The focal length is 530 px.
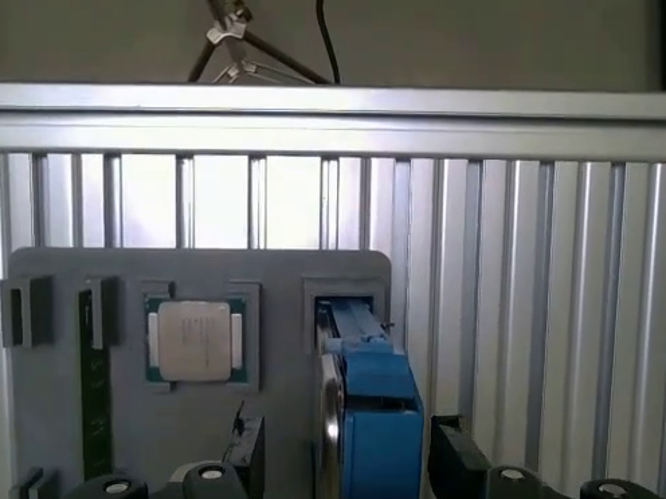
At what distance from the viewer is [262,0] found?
1.054 metres

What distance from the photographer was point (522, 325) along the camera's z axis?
0.299 m

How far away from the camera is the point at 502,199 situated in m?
0.296

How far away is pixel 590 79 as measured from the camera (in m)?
1.100

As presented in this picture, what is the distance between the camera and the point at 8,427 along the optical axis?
28.3 centimetres

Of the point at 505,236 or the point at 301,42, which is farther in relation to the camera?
the point at 301,42

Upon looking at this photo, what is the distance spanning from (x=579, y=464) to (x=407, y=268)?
15.2 centimetres

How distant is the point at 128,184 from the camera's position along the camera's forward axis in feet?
0.925

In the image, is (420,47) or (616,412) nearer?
(616,412)

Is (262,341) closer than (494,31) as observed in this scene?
Yes

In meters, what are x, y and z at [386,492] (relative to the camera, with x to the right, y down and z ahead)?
(0.014, 0.064, 0.136)

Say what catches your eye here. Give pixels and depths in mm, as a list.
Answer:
- disk (376,416): 135 mm

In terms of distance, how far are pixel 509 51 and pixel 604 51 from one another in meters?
0.195

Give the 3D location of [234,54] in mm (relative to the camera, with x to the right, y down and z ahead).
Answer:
(-171, -337, 913)

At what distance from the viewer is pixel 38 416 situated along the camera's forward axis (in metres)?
0.279

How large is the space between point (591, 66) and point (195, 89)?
1.054 meters

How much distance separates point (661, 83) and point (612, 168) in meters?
0.997

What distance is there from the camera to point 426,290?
0.294 metres
